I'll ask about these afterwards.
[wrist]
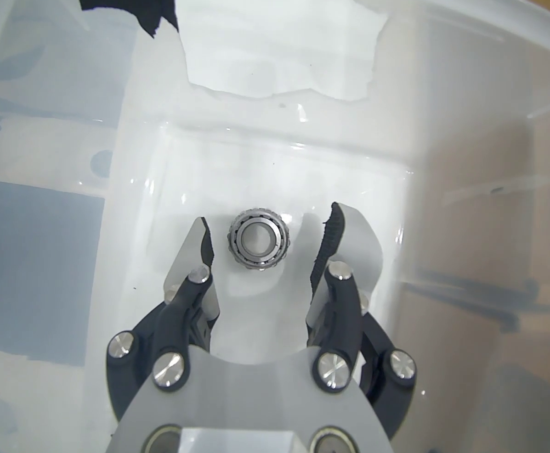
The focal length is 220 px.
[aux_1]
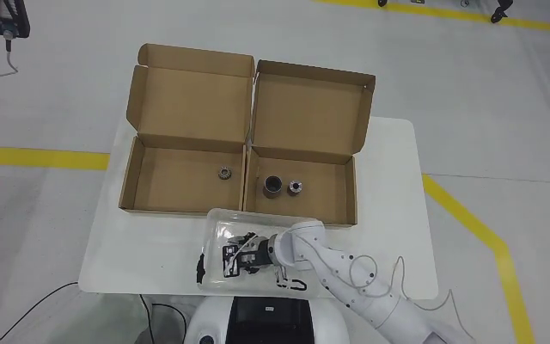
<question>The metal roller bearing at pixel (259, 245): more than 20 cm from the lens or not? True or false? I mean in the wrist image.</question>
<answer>False</answer>
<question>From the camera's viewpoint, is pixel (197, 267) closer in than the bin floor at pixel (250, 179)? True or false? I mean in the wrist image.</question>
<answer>True</answer>
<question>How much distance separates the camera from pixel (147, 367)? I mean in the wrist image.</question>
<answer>The depth is 6.6 cm.</answer>
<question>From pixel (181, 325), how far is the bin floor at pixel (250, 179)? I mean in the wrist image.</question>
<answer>About 9.6 cm.</answer>
